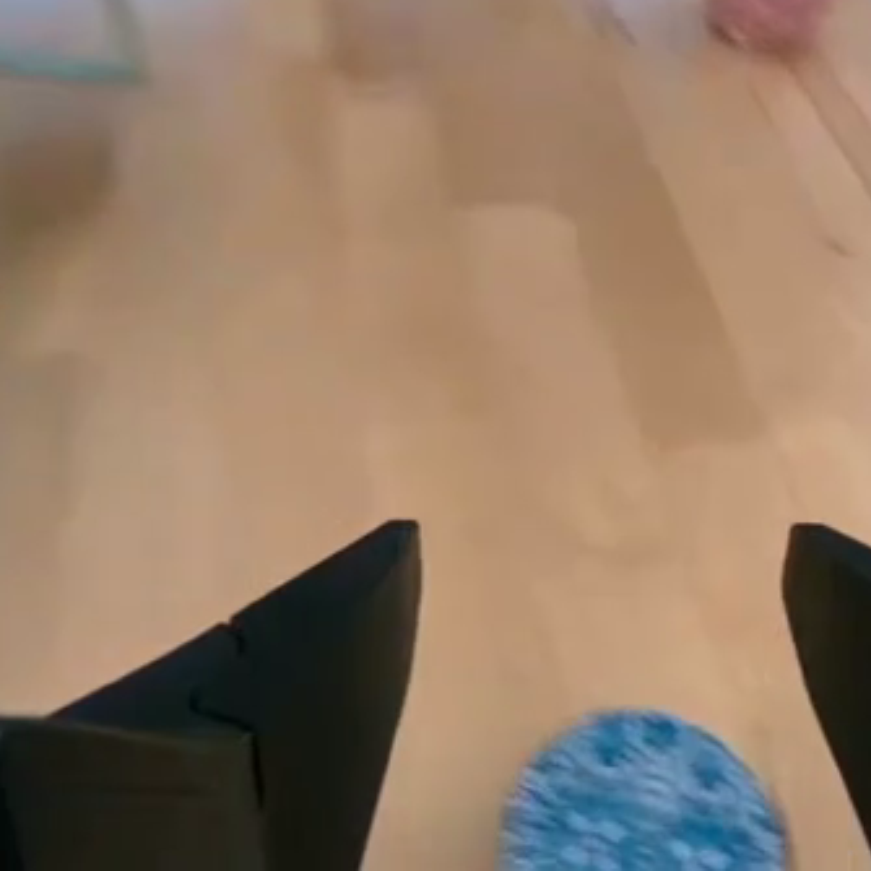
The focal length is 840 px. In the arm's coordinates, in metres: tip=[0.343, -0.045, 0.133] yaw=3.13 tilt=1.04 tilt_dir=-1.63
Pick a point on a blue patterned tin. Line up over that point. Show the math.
Blue patterned tin: at (646, 794)
Where the gripper would land: (537, 790)
Offset right in the picture: about 0.025 m
Offset up in the picture: about -0.001 m
Picture right, in the arm's axes = (cos(yaw), sin(yaw)) = (cos(3.13), sin(3.13)) = (-1.000, 0.012)
Picture up, in the arm's axes = (-sin(yaw), cos(yaw)) = (-0.012, -1.000)
Move = offset right * picture right + offset up * picture up = 0.025 * (-1.000, 0.012) + (-0.001) * (-0.012, -1.000) = (-0.025, 0.001) m
Target = tip + move = (0.343, -0.045) + (-0.025, 0.001) = (0.318, -0.044) m
Distance to move = sqrt((-0.025)^2 + 0.001^2) = 0.025 m
Already lined up (within 0.02 m)? 0.025 >= 0.02, so no
